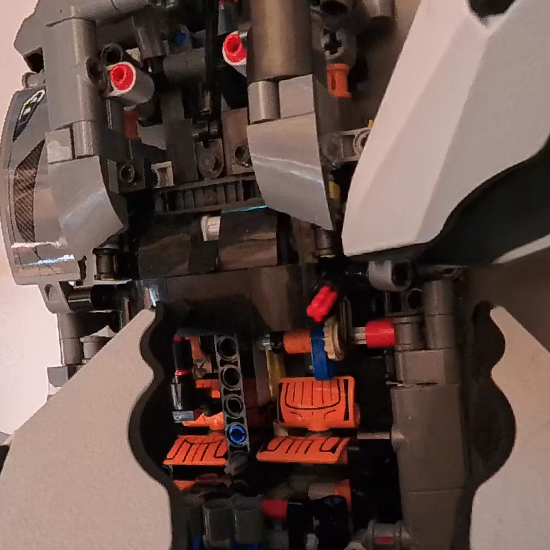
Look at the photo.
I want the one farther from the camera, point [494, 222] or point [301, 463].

point [301, 463]

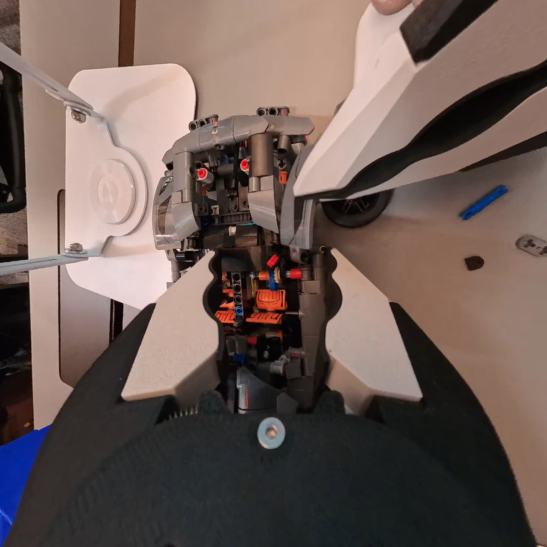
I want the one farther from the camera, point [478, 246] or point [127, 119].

point [127, 119]

